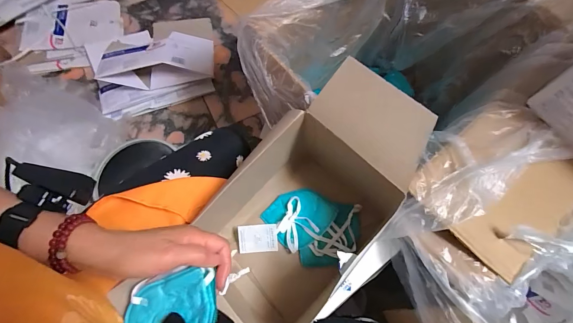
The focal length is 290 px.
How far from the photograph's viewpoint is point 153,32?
4.018ft

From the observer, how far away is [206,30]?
3.993 feet

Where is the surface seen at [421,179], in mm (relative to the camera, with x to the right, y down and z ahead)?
(223, 30, 478)

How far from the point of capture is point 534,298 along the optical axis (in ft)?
1.752

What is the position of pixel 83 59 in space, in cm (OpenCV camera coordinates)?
(-80.8, -40.5, 115.7)

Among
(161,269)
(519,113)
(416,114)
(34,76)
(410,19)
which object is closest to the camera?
(161,269)

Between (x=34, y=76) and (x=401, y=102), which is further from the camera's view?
(x=34, y=76)

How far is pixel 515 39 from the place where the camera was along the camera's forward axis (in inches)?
26.69

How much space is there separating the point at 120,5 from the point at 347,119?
1296mm

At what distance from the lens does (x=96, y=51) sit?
45.98 inches

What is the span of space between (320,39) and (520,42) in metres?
0.462

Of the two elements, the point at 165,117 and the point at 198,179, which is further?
the point at 165,117

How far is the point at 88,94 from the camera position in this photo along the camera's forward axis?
1116 millimetres

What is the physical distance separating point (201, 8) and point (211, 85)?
1.371 feet

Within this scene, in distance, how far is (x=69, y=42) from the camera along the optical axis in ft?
3.782

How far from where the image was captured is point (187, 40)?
1.182 m

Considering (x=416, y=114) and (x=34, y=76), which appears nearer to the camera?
(x=416, y=114)

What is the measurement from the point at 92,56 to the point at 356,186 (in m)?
1.179

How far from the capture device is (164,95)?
1.113 meters

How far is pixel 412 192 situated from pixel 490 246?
0.445ft

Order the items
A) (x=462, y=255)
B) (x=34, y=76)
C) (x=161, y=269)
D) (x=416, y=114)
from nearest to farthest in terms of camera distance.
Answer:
(x=161, y=269) < (x=416, y=114) < (x=462, y=255) < (x=34, y=76)

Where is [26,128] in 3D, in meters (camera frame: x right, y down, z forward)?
(-0.637, -0.081, 0.710)

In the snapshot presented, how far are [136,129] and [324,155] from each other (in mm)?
811
